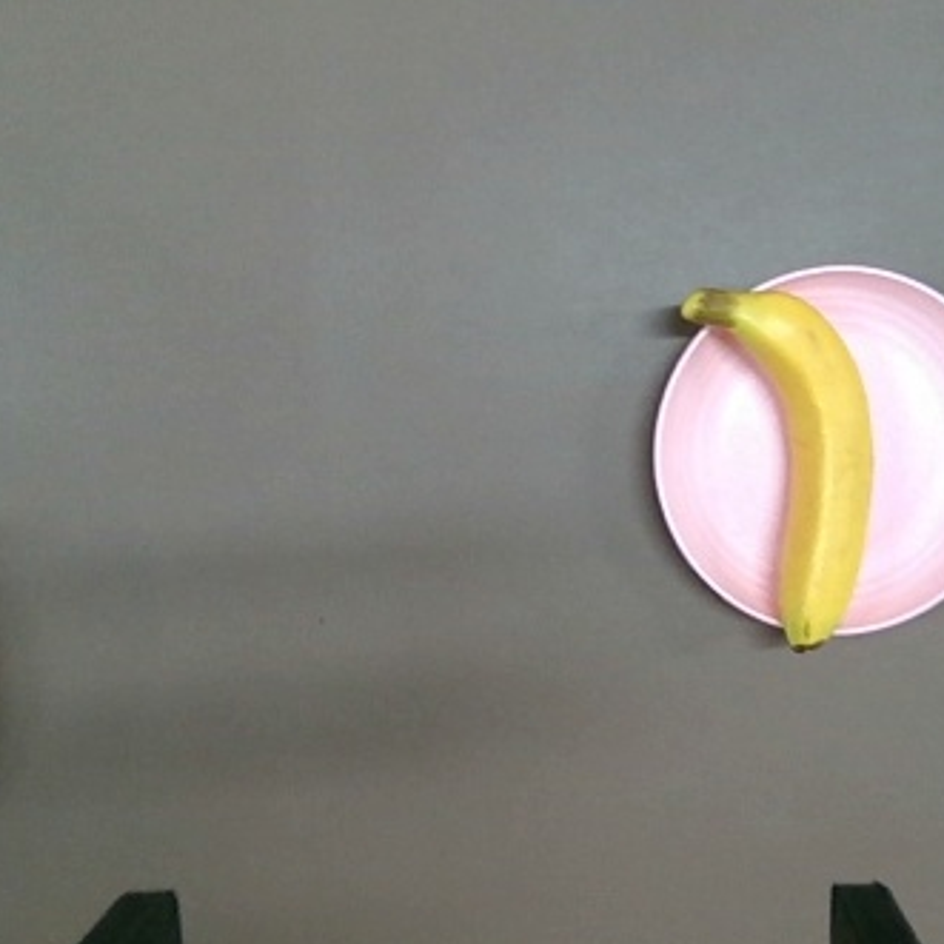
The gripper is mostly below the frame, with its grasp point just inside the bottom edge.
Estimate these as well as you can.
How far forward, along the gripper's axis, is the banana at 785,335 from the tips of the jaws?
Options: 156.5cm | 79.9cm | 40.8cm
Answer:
40.8cm
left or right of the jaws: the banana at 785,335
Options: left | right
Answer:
right
